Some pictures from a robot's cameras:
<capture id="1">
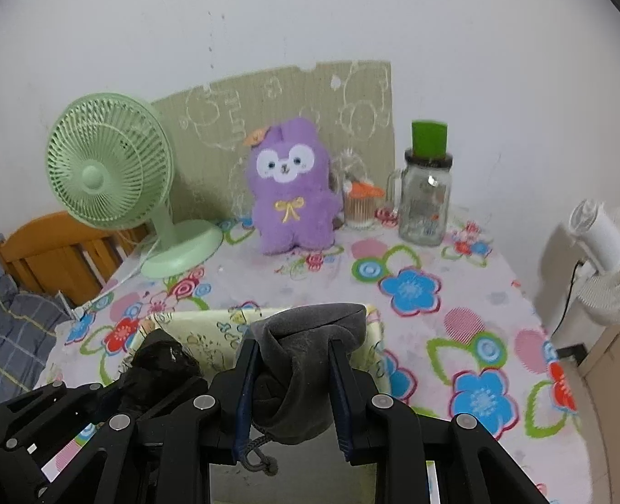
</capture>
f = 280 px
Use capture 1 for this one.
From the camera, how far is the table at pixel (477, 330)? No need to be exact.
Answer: About 27 centimeters.
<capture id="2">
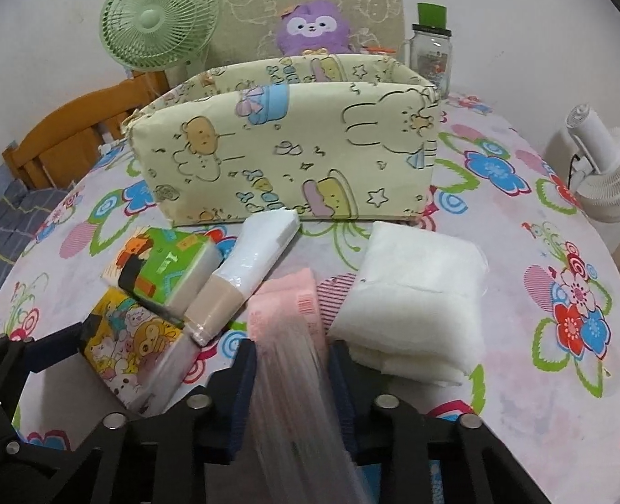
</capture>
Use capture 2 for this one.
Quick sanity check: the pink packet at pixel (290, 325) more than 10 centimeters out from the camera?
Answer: Yes.
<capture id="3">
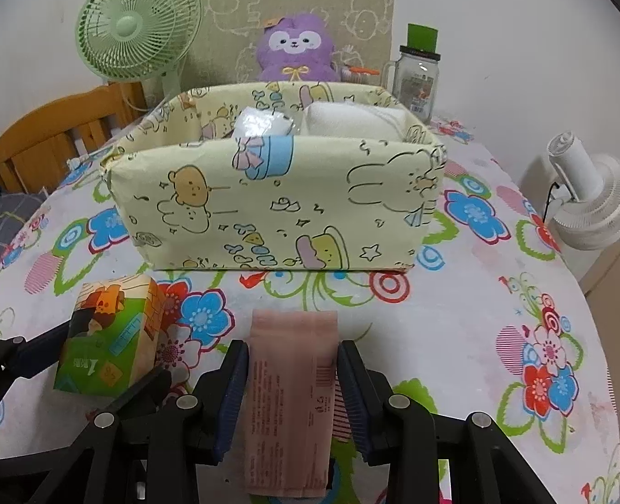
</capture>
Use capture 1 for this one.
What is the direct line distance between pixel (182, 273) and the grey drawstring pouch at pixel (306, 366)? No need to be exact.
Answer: About 39 centimeters.
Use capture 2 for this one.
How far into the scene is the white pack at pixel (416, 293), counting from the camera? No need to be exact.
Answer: About 12 centimeters.
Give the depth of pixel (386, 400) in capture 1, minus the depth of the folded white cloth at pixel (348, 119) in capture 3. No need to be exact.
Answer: -6 centimeters.
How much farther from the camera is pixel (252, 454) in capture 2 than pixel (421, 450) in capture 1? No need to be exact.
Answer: 5 centimeters.
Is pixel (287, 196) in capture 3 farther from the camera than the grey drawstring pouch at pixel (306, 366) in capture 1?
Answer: Yes.
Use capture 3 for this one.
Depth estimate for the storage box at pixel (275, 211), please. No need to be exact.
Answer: About 15 centimeters.
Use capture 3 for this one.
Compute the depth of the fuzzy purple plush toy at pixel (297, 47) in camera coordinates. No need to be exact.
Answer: About 39 centimeters.
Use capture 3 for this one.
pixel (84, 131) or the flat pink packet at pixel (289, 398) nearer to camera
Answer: The flat pink packet at pixel (289, 398).
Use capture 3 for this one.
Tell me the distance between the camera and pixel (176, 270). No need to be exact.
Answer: About 19 centimeters.
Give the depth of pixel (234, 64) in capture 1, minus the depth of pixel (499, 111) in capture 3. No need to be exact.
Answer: -10 centimeters.
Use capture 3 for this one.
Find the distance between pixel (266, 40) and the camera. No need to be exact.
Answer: About 40 centimeters.
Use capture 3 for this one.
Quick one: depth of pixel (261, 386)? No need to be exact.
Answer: About 11 centimeters.
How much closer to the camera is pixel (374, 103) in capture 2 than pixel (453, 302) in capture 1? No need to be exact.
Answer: 19 centimeters.
